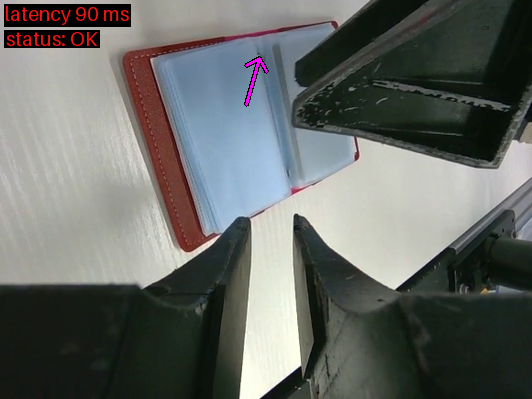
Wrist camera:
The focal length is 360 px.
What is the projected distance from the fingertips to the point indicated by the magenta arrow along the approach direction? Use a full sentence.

Counting only the direction the gripper points, the point indicated by the magenta arrow is ahead of the jaw tips by 10.4 centimeters.

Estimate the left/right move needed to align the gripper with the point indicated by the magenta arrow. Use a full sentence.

The lateral shift required before the jaws line up with the point indicated by the magenta arrow is 0.8 centimeters to the left.

